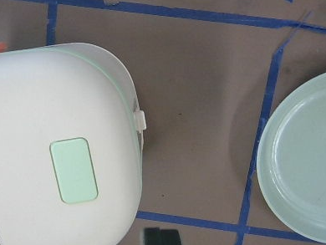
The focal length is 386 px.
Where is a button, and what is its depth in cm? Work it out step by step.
Location: (73, 170)
Edge pixels: (67, 139), (81, 202)
Span in the image = √((81 - 67)² + (202 - 139)²) = 65 px
True span ≈ 4.5 cm
Distance from the camera = focal length × true span / span in the image = 386 × 4.5 / 65 = 26.7 cm
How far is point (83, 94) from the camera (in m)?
0.253
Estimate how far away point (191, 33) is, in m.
0.411
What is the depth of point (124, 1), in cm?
40.8
